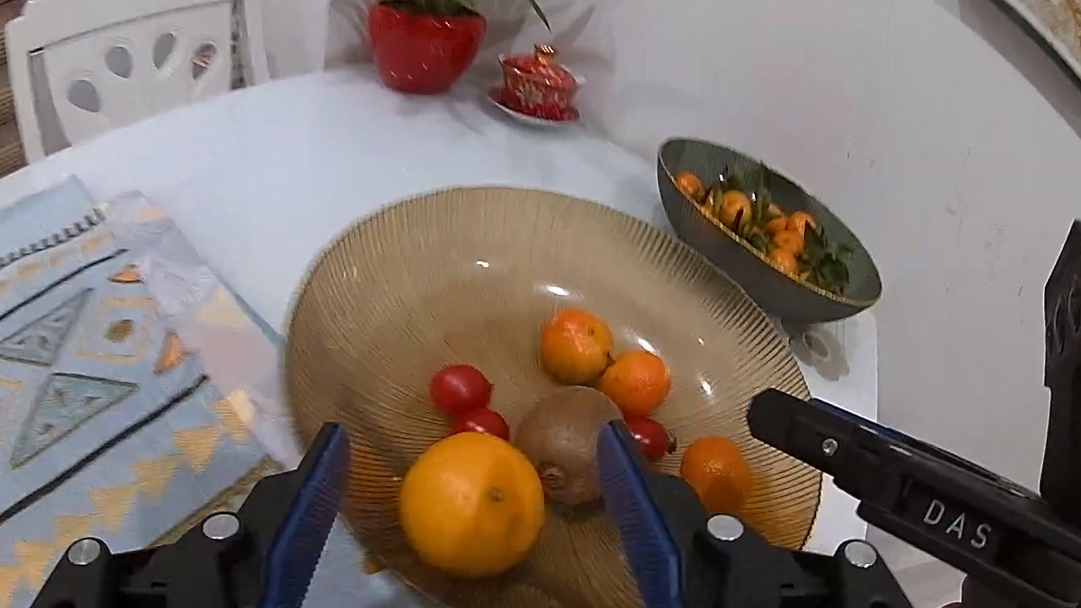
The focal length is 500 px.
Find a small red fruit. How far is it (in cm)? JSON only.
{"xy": [458, 389], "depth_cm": 25.1}
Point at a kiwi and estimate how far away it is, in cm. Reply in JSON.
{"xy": [556, 436], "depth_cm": 21.6}
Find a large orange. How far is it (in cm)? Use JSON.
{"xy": [471, 504], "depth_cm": 15.9}
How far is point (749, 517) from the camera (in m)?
0.205
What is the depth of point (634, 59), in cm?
55.5
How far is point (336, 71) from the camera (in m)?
0.635
